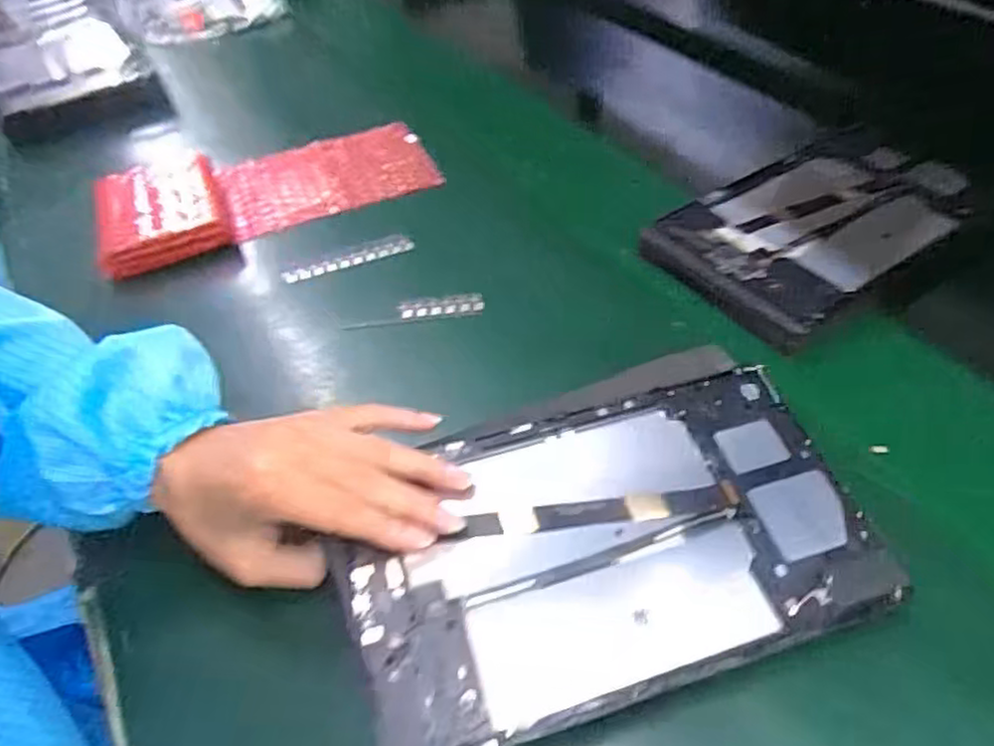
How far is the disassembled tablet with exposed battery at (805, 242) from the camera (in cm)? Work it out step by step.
Edge pixels: (639, 248), (969, 184)
True size ≈ 25.3 cm
Size in pixels = √((969 - 639)² + (248 - 184)²) = 336 px
Focal length ≈ 690 px
Depth = focal length × true size / size in pixels = 690 × 25.3 / 336 = 52.0 cm
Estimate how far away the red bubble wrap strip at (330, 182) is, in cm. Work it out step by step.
Edge pixels: (226, 208), (427, 151)
True size ≈ 18.4 cm
Size in pixels = √((427 - 226)² + (208 - 151)²) = 209 px
Depth = focal length × true size / size in pixels = 690 × 18.4 / 209 = 60.7 cm
